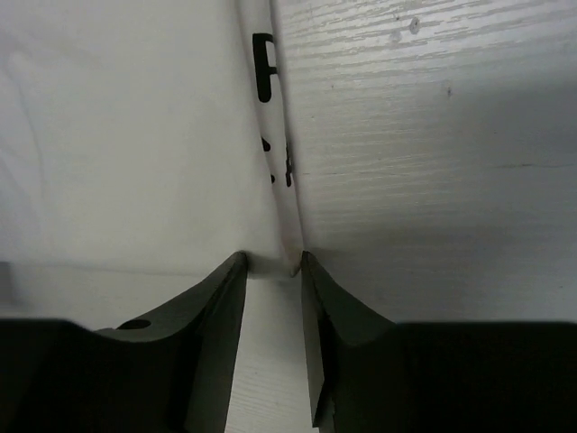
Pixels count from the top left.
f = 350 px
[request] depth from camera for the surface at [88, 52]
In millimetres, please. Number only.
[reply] 161
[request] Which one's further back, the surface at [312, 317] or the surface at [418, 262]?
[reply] surface at [418, 262]
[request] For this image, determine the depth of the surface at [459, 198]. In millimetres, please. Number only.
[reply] 118
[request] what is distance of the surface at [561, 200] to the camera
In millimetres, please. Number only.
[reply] 107
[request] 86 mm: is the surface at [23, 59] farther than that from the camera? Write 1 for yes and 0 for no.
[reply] 1
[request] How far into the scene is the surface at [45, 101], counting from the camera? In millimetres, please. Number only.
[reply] 183
